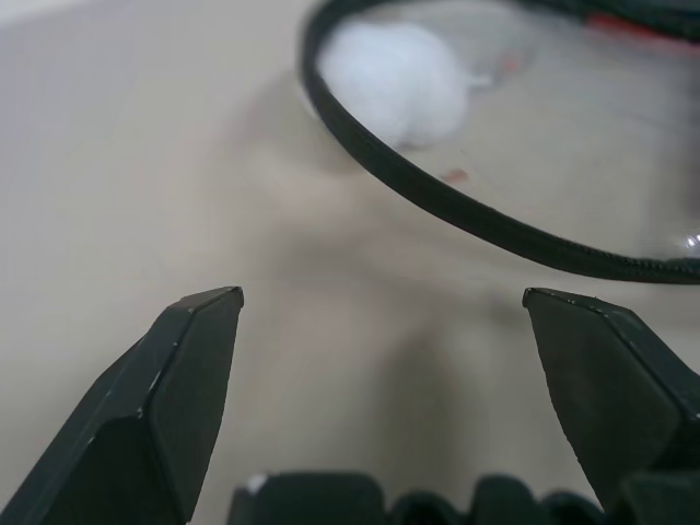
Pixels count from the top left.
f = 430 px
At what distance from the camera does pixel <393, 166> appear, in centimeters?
10.9 cm.
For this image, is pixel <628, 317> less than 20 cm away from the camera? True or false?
True.
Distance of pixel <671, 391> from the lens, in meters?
0.060 m.
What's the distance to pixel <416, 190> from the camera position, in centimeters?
10.7 cm.
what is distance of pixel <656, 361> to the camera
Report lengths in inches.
2.5 in.
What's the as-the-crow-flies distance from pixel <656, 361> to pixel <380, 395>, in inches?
2.5 in.
